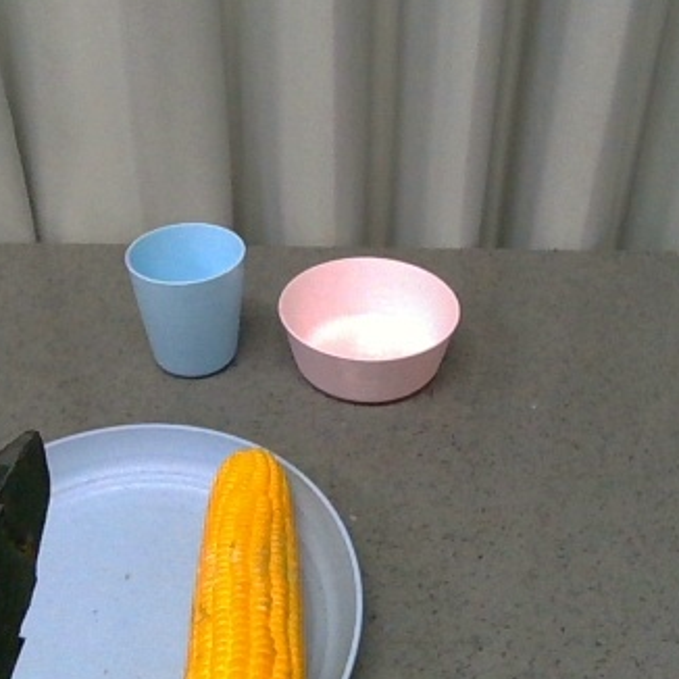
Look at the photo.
Sideways direction to move the gripper away from the plate at 98,677?
1. right
2. left
1

In the photo, does the plate at 98,677 lie right or left of the corn?
1. right
2. left
2

